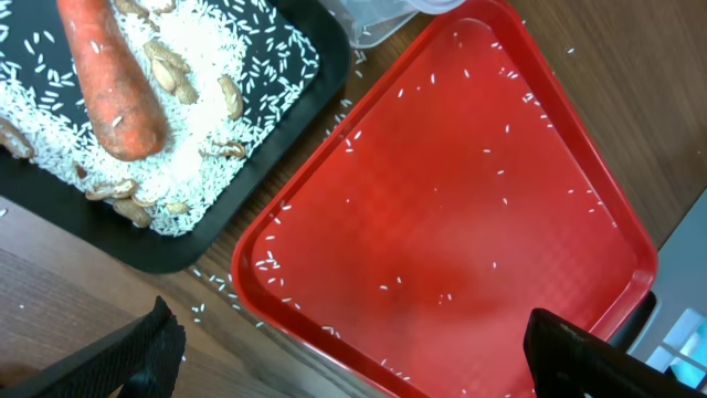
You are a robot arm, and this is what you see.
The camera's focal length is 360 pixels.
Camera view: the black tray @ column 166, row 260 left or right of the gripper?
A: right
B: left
B
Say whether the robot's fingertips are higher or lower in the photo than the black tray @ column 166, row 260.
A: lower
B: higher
A
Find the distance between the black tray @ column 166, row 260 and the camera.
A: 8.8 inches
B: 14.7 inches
A
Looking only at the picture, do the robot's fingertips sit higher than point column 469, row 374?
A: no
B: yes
B
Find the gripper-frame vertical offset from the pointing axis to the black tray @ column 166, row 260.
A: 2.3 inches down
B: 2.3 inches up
A
